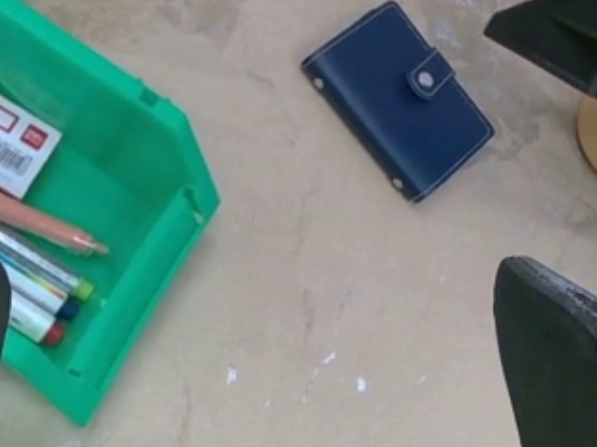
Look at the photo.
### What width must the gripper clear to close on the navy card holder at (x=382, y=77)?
about 10.3 centimetres

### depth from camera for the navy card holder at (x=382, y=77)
about 47.8 centimetres

